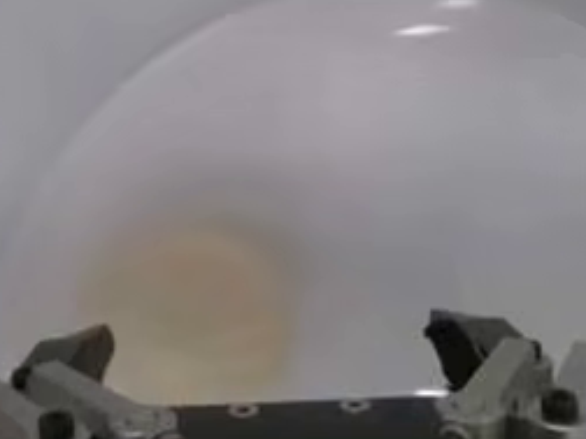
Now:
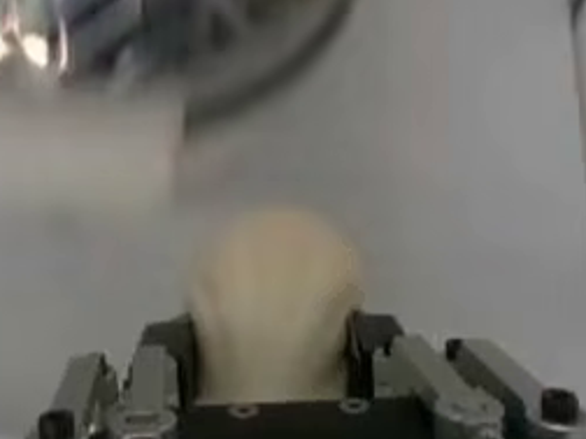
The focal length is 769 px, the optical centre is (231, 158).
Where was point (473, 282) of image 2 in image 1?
out of view
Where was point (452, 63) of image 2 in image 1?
out of view
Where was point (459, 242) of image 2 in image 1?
out of view
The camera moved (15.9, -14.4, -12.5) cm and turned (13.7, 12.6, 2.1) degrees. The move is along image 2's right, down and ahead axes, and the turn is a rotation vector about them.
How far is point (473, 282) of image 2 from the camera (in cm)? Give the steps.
Same point in image 1: out of view, so can't triangulate
Depth: about 53.2 cm
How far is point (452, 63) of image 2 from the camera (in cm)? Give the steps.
Same point in image 1: out of view, so can't triangulate
Depth: about 58.2 cm
